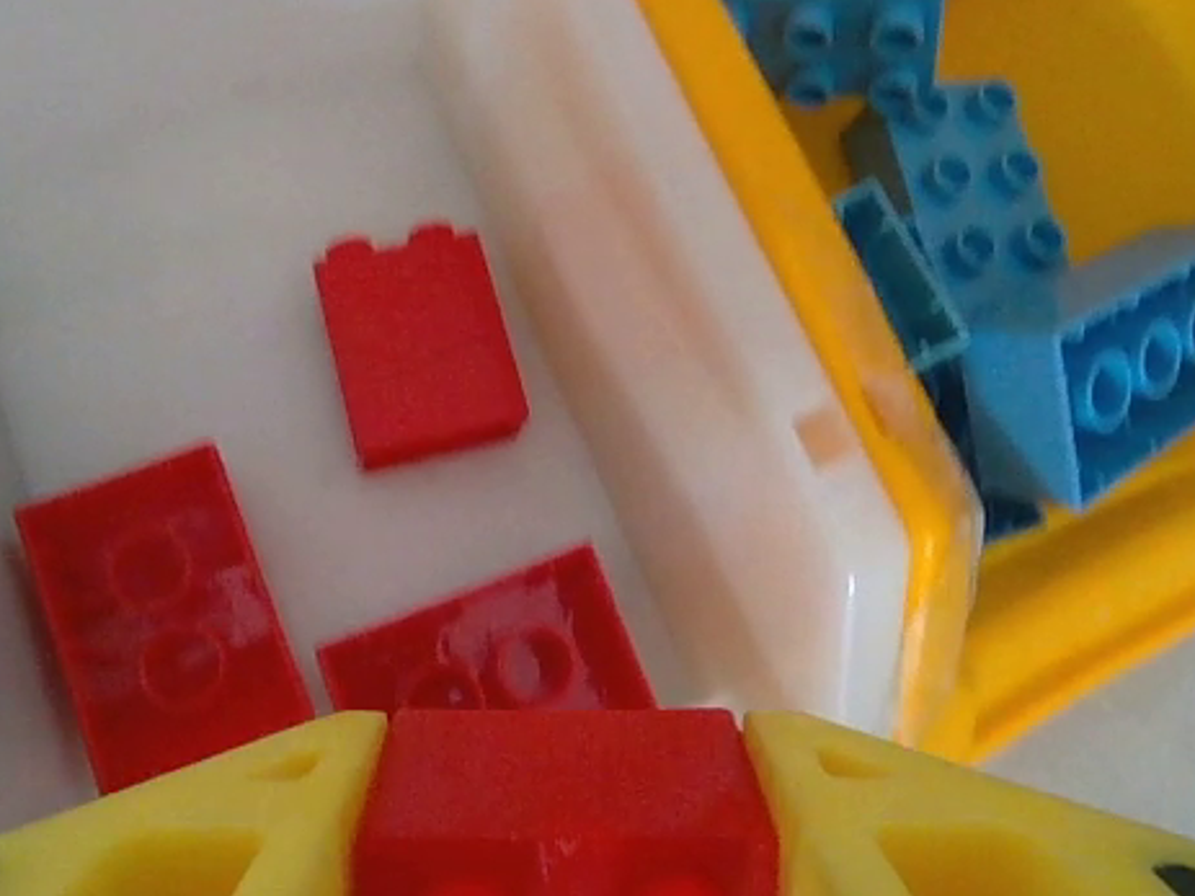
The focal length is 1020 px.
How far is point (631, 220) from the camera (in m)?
0.143
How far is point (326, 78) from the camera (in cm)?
20.7
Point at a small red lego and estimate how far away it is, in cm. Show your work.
Position in the image: (548, 855)
Opposite edges: (354, 854), (775, 854)
Size in the image = 775 − 354 = 421 px
True size ≈ 3.0 cm
Depth = focal length × true size ÷ size in the image = 1020 × 3.0 ÷ 421 = 7.3 cm
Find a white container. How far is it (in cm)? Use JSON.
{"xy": [112, 37], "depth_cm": 17.6}
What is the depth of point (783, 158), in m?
0.134
